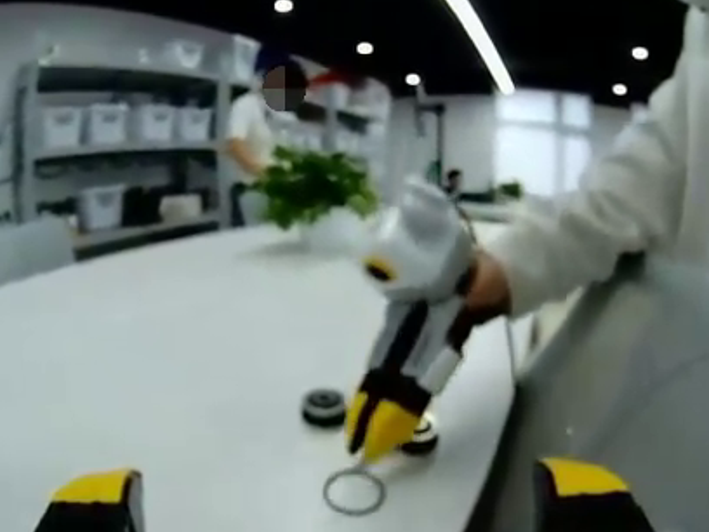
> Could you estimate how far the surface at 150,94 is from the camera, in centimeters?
235.5 cm.
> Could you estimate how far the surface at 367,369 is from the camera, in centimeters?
28.8 cm.
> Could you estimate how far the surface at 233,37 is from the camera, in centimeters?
249.8 cm.
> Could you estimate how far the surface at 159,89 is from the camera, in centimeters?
230.0 cm.
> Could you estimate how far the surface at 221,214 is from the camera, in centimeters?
253.5 cm.
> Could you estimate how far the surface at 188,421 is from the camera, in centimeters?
29.5 cm.
